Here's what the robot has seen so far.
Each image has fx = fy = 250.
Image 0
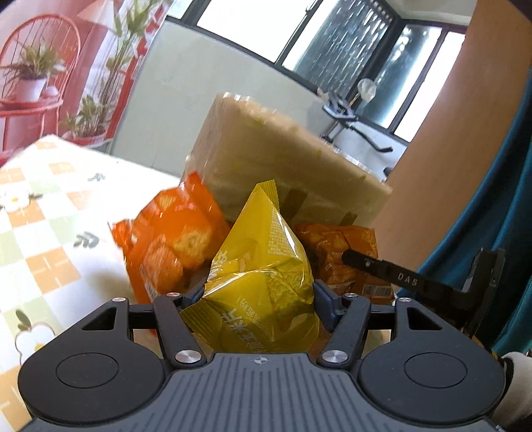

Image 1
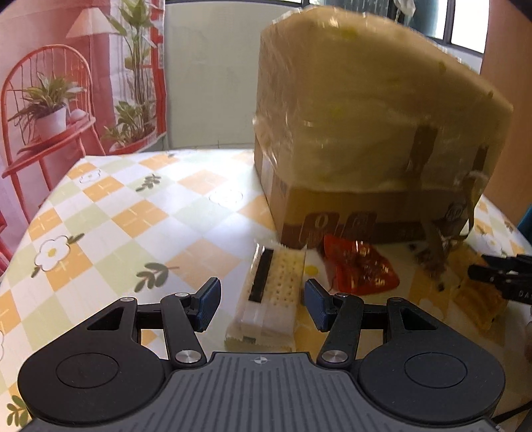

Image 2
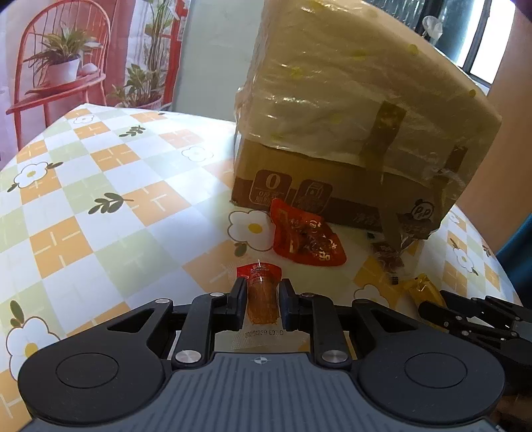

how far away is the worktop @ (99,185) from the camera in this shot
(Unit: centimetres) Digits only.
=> 23.1
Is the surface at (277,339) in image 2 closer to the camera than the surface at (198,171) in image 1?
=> yep
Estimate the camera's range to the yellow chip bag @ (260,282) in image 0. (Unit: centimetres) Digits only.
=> 11.9
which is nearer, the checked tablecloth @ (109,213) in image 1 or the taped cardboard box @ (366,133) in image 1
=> taped cardboard box
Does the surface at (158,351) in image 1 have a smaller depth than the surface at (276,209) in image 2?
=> yep
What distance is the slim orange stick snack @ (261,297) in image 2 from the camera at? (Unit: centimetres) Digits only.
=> 13.3
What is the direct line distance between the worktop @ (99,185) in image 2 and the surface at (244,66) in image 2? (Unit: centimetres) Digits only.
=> 144.1
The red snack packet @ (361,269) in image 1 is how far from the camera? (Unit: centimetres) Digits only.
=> 23.5
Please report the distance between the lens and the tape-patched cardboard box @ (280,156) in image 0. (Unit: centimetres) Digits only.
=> 27.8
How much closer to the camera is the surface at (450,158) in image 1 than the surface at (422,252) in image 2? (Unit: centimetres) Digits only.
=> 10.3
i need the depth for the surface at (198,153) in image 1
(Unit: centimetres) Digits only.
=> 41.7
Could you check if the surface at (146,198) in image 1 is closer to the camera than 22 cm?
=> nope
